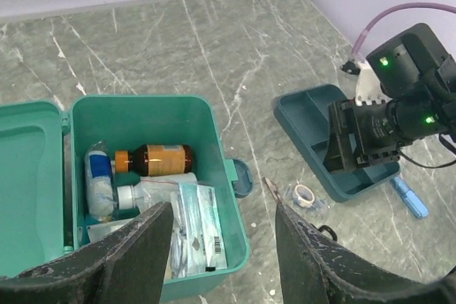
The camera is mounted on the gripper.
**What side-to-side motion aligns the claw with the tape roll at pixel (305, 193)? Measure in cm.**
Right 10.2 centimetres

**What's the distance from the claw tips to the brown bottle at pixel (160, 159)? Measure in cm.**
32.2 centimetres

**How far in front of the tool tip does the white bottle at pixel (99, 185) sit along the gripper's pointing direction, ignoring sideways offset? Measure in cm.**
16.5 centimetres

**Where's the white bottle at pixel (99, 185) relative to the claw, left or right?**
Left

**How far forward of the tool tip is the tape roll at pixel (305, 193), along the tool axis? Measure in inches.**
9.4 inches

